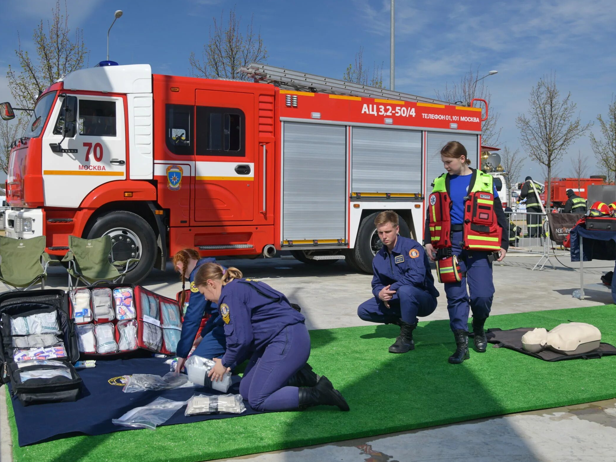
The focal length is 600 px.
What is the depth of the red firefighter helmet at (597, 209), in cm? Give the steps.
Endpoints: (586, 214), (610, 214)
Physical size ≈ 32.7 cm
Size in pixels = 610 − 586 = 24 px
Distance from the camera = focal length × physical size ÷ size in pixels = 600 × 32.7 ÷ 24 = 817.5 cm
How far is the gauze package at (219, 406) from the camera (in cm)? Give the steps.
Endpoints: (186, 405), (243, 403)
Physical size ≈ 36.2 cm
Size in pixels = √((243 − 186)² + (405 − 403)²) = 57 px
Distance from the camera = focal length × physical size ÷ size in pixels = 600 × 36.2 ÷ 57 = 381.1 cm
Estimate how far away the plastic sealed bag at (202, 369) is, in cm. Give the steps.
Endpoints: (185, 366), (231, 380)
Physical size ≈ 34.8 cm
Size in pixels = √((231 − 185)² + (380 − 366)²) = 48 px
Distance from the camera = focal length × physical size ÷ size in pixels = 600 × 34.8 ÷ 48 = 435.0 cm
